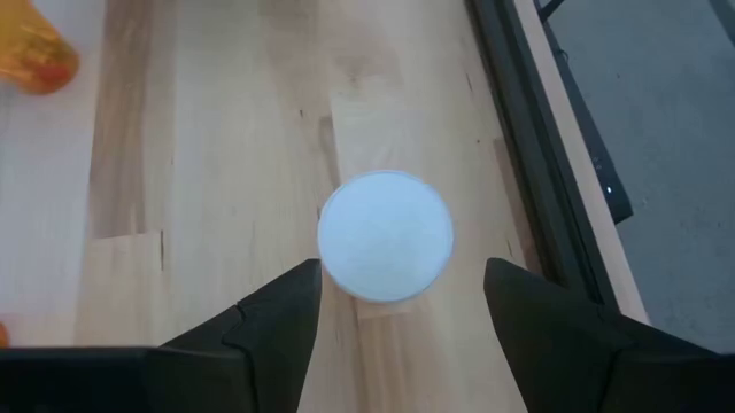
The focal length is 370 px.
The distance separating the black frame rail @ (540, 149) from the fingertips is 12.6 centimeters.
